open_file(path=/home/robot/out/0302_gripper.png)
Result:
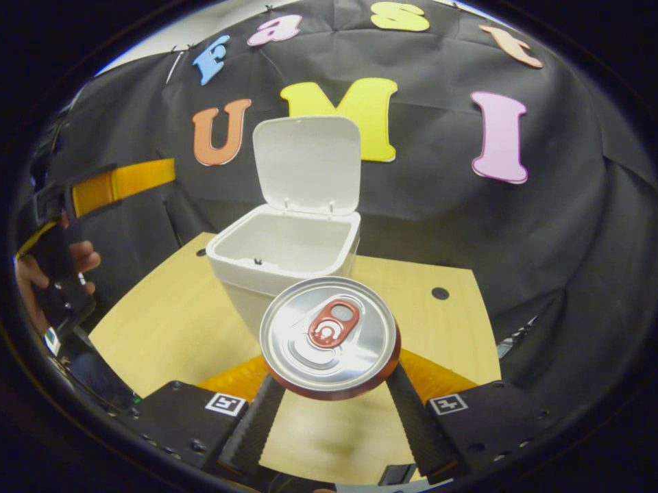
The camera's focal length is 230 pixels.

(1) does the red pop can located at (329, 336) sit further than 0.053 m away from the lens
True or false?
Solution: true
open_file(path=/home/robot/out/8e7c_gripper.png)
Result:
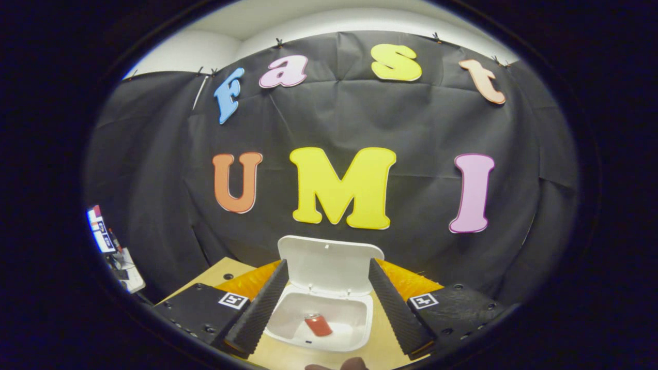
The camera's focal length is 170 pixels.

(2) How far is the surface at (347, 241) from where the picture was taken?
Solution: 0.548 m
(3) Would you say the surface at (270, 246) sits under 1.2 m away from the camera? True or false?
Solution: true
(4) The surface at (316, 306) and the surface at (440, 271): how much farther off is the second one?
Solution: 0.165 m
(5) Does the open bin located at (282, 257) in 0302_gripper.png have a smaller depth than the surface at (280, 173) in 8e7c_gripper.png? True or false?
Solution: true
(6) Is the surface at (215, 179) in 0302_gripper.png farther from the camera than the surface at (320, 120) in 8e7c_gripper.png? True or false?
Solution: true
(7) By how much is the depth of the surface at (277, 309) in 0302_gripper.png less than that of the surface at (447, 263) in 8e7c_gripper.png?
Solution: 0.351 m
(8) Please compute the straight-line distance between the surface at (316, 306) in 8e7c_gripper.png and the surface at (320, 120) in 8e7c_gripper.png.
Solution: 0.634 m
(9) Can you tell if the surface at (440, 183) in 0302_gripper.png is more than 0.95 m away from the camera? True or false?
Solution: false
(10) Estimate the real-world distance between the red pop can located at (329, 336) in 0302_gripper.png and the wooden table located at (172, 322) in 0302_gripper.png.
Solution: 0.601 m
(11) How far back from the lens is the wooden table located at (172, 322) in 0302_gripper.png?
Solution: 0.459 m
